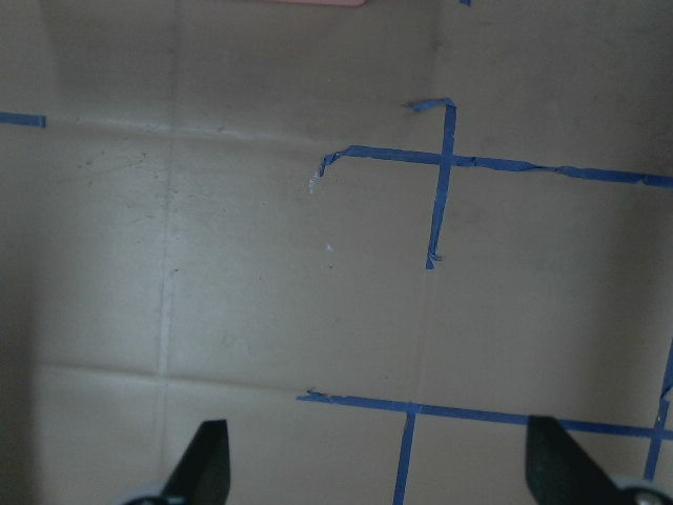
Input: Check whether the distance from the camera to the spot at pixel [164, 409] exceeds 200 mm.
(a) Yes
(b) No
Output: a
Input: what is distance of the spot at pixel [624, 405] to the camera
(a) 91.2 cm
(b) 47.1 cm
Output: b
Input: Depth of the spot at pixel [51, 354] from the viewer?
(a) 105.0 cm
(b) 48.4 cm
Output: b
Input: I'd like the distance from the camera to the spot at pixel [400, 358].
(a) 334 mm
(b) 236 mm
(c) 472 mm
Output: c
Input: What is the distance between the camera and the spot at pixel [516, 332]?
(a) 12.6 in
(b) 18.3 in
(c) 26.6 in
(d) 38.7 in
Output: b
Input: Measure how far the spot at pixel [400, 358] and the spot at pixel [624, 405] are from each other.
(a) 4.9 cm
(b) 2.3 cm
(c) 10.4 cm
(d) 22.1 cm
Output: d
